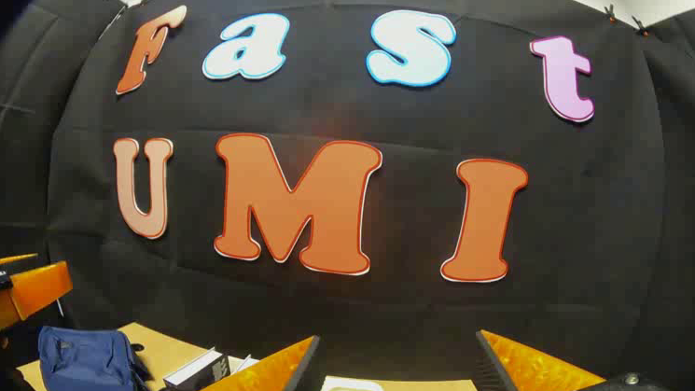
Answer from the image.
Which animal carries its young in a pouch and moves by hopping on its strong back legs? A kangaroo carries its young in a pouch and hops on its strong back legs.
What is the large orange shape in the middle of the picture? It is a cut-out of the letter M.
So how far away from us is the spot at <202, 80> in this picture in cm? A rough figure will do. 64
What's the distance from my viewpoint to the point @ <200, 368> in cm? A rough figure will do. 37
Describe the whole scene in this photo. A black cloth backdrop hangs behind a light brown table, with large colourful letters on it reading "Fast UMI". A blue bag and a small box sit on the table at the lower left, and orange gripper fingers reach in from the bottom of the picture.
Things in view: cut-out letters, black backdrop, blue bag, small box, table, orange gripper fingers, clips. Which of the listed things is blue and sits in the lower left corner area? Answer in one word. Bag
